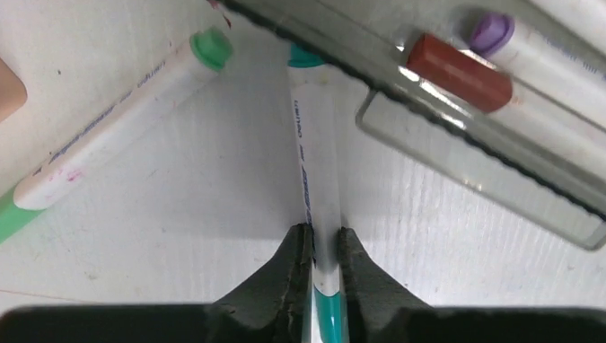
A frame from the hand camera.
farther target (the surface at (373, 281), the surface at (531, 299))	the surface at (531, 299)
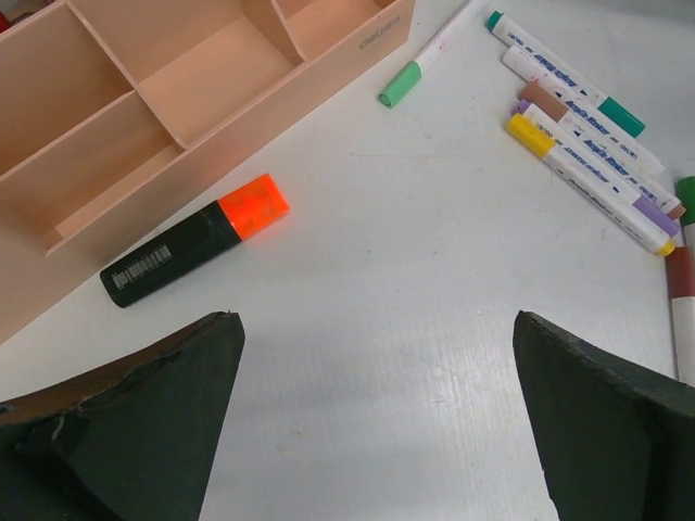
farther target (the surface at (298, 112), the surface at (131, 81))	the surface at (298, 112)
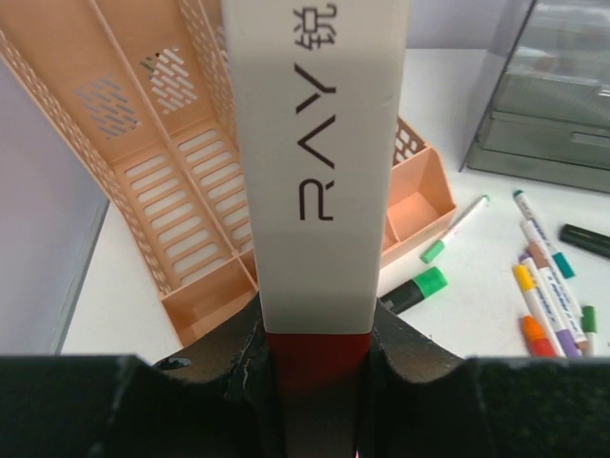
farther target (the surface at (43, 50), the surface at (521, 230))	the surface at (521, 230)
